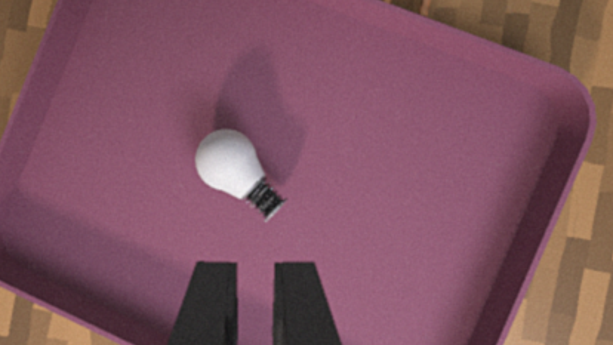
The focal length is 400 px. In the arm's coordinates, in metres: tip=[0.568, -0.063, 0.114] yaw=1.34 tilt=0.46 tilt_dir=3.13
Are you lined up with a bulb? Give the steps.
Bulb: at (236, 171)
Spot straight below the gripper: (278, 230)
Offset right in the picture ≈ -0.020 m
Offset up in the picture ≈ 0.031 m
Picture right, in the arm's axes = (cos(yaw), sin(yaw)) = (cos(1.34), sin(1.34)) = (0.229, 0.973)
Picture up, in the arm's axes = (-sin(yaw), cos(yaw)) = (-0.973, 0.229)
Move = offset right * picture right + offset up * picture up = -0.020 * (0.229, 0.973) + 0.031 * (-0.973, 0.229) = (-0.035, -0.012) m
Target = tip + move = (0.568, -0.063) + (-0.035, -0.012) = (0.533, -0.075) m
Distance to move = sqrt((-0.035)^2 + (-0.012)^2) = 0.037 m
Lined up (within 0.02 m)? 0.037 >= 0.02, so no
